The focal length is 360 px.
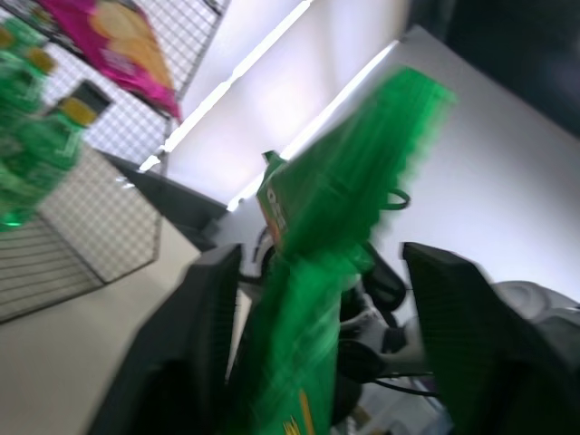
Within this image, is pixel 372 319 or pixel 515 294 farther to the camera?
pixel 372 319

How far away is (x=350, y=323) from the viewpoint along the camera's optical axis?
38.6 centimetres

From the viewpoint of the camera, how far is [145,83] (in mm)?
315

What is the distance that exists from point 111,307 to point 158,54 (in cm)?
28.7

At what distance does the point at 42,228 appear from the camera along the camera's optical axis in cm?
42.8

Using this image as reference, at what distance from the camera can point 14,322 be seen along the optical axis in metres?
0.300

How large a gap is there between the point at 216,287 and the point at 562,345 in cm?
28.9

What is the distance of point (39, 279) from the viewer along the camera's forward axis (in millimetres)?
360

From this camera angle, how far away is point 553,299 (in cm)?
31.1

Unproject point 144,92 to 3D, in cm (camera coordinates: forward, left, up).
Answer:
(31.7, 12.9, 11.5)

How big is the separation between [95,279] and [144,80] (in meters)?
0.253

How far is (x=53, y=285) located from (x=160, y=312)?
376 millimetres

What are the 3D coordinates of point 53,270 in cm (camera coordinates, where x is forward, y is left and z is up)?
(38.7, 25.7, -5.4)

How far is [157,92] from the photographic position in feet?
1.094

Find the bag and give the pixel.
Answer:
[317, 273]

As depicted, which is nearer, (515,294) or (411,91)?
(411,91)

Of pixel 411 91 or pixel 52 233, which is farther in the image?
pixel 52 233

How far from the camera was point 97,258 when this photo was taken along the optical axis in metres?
0.467
